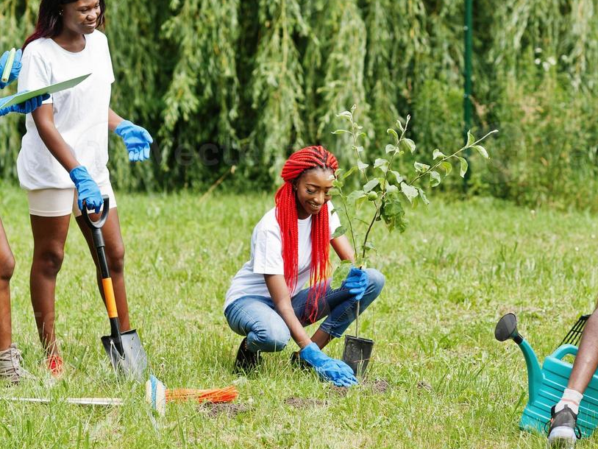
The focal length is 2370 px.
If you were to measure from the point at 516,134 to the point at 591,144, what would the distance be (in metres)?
0.79

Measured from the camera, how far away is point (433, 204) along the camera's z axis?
2015 cm

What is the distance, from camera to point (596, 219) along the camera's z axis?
63.0 ft

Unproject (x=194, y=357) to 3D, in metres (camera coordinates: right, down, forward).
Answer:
(-0.47, 0.60, 10.76)

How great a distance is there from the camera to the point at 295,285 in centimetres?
1050

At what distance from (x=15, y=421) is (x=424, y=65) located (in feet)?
44.9

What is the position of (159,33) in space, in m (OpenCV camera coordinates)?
(-1.26, -1.72, 21.38)

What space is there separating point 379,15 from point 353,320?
1026 centimetres

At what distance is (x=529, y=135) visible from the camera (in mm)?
20854

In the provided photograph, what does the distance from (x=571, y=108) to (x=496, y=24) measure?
5.58 ft

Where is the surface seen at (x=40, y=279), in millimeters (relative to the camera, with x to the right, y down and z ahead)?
(-1091, 231, 10042)

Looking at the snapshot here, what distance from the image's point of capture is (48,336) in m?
10.3

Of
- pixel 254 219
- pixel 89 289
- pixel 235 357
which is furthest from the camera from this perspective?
pixel 254 219

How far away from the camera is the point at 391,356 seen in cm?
1105

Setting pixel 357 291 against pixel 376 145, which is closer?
pixel 357 291

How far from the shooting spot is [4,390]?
30.5 feet

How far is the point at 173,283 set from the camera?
45.5 ft

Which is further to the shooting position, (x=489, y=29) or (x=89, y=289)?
(x=489, y=29)

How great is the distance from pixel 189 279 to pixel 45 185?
443 centimetres

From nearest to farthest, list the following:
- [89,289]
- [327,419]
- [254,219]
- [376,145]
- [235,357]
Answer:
1. [327,419]
2. [235,357]
3. [89,289]
4. [254,219]
5. [376,145]

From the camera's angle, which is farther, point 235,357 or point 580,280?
point 580,280

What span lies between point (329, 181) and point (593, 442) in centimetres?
201

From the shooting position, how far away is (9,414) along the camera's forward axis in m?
8.65
